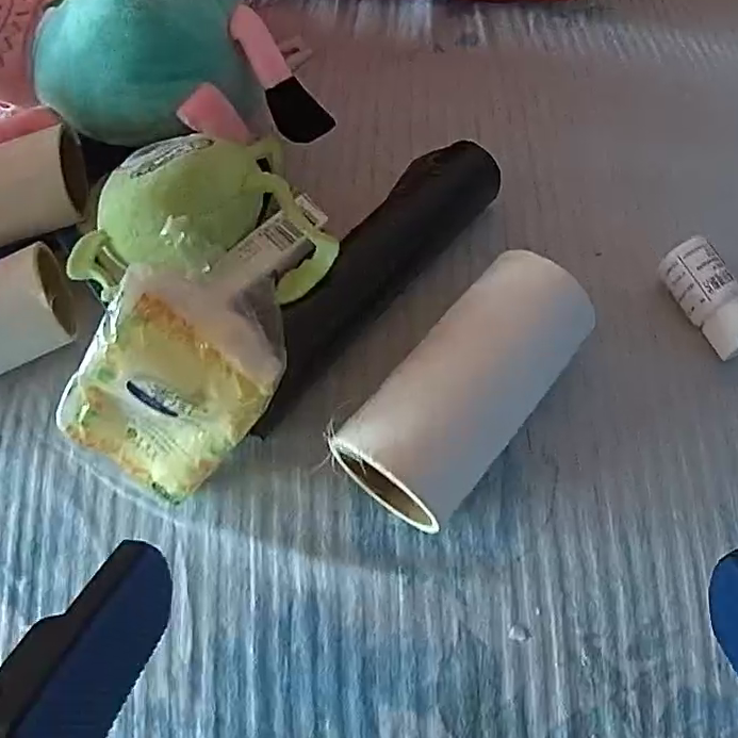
If the white roll is to end up where the yellow packet near (x=169, y=375) is now, must it go right or left in the camera view? -> Left.
Which appears later when sweeping across the photo from left to right, the small bottle near (x=711, y=297) or the black tube? -> The small bottle.
Turned a quarter turn counterclockwise, would the black tube sit above the yellow packet near (x=169, y=375) in the picture? -> Yes.
Asked to hand over the right-hand one of the two as seen in the picture, which would you give, the white roll or the small bottle near (x=711, y=297)? -> The small bottle.
